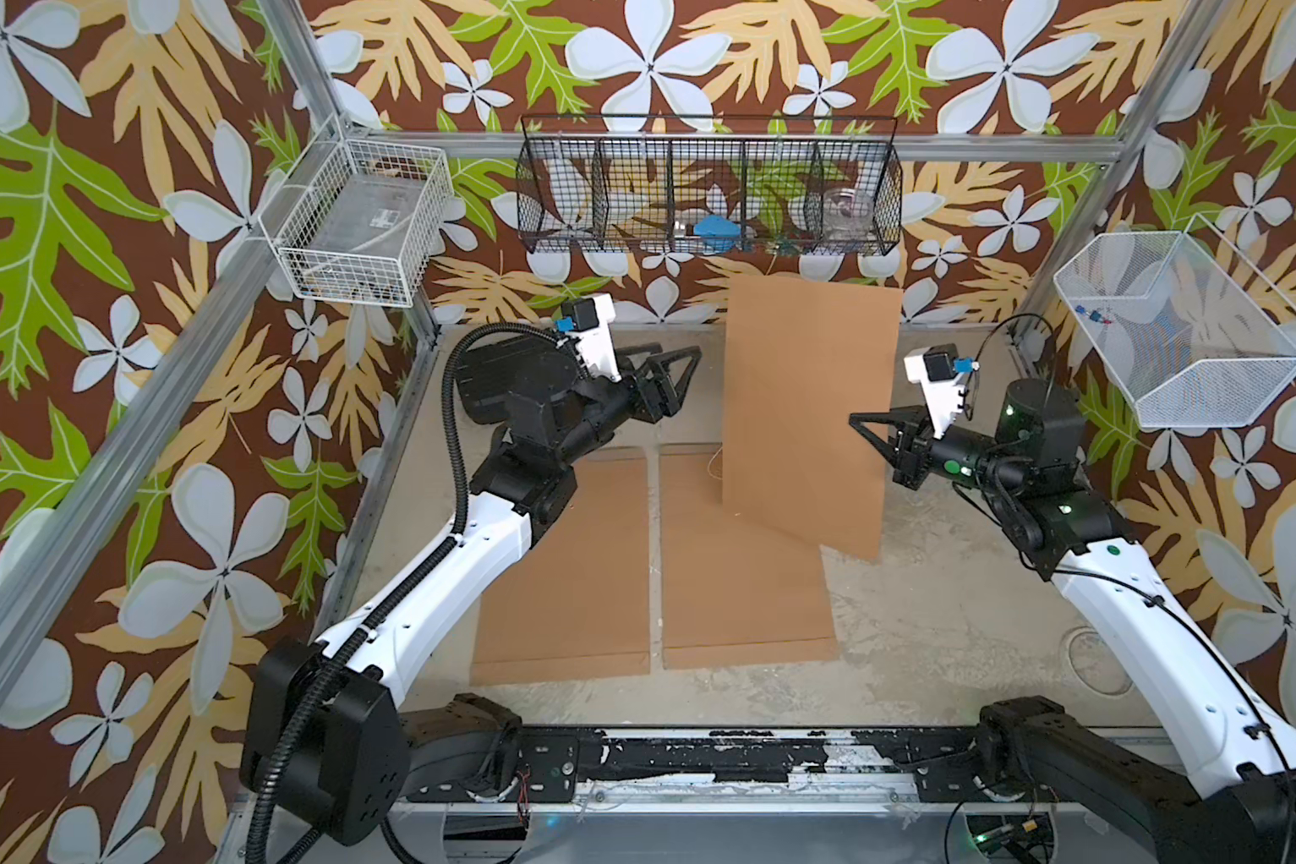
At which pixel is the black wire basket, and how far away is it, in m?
(726, 185), 1.011 m
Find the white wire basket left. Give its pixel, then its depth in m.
(383, 199), 0.923 m
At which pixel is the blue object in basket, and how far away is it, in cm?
(719, 234), 95.4 cm
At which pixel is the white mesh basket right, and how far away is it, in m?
(1175, 315), 0.866 m
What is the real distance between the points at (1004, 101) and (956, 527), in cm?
64.5
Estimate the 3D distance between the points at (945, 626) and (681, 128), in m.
0.826
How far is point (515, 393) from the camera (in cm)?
56.1
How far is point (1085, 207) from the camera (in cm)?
103.4
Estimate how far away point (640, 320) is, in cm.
125.2
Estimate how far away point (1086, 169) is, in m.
1.001
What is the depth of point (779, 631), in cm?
86.6
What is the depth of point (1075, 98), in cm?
91.3
